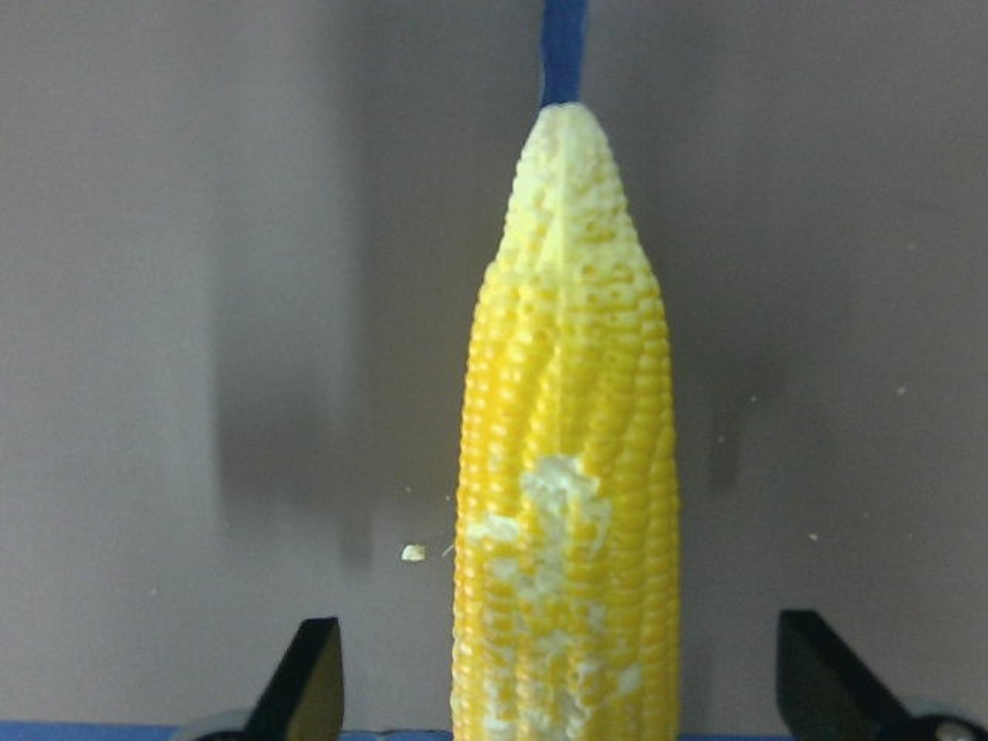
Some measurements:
**Question:** Gripper-to-corn seen at (567, 505) alignment offset, please.
**Answer:** Right: 0.1 cm, then up: 3.4 cm.

**Question:** What's the depth to the corn seen at (567, 505)?
**Answer:** Approximately 13.8 cm.

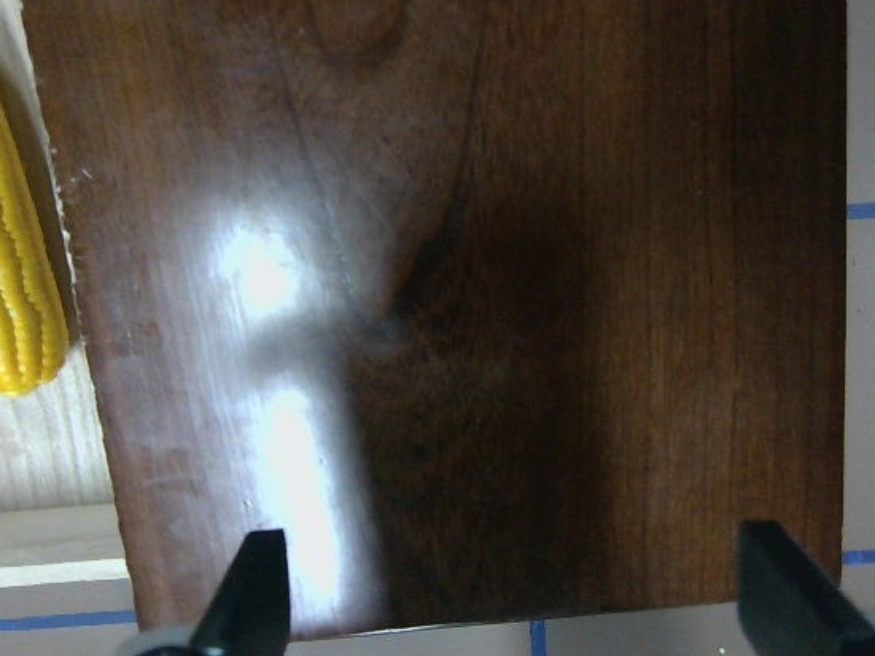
**Question:** Gripper-to-corn seen at (2, 328) alignment offset, please.
**Answer:** Left: 19.6 cm, then up: 2.0 cm.

**Question:** What's the depth to the corn seen at (2, 328)?
**Answer:** Approximately 30.0 cm.

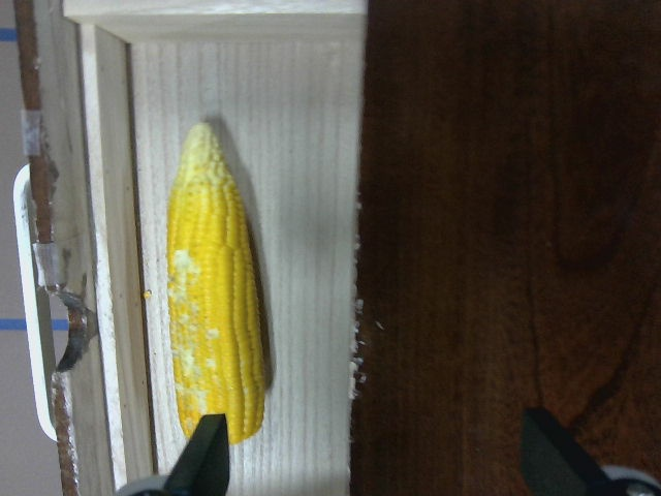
**Question:** Gripper-to-corn seen at (212, 289) alignment offset, please.
**Answer:** Left: 7.8 cm, then up: 2.5 cm.

**Question:** What's the depth to the corn seen at (212, 289)?
**Answer:** Approximately 25.7 cm.

